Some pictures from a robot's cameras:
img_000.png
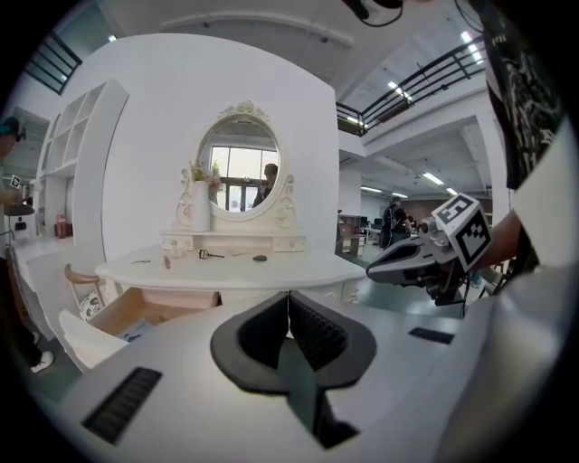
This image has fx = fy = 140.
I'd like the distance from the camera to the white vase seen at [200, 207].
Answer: 56.6 centimeters
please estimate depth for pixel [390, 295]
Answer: 141.3 centimeters
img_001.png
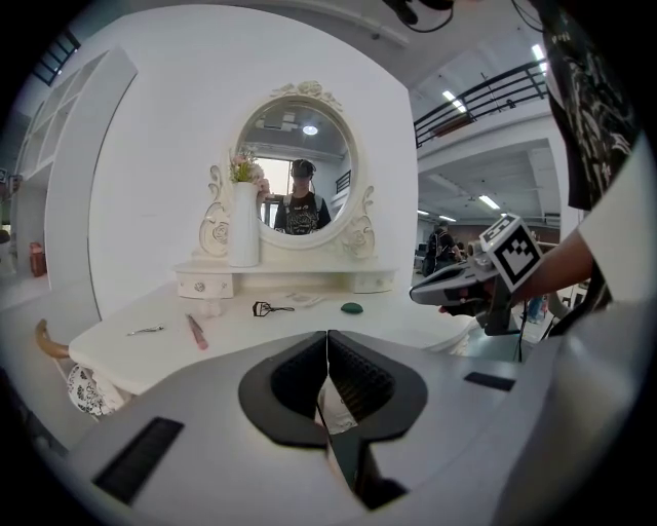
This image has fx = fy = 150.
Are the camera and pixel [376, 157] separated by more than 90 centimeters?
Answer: no
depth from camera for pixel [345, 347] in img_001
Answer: 8.3 centimeters
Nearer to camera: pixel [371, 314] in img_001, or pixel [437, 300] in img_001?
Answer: pixel [437, 300] in img_001
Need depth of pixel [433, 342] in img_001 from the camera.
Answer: 25.3 centimeters
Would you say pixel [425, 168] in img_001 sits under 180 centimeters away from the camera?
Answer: no
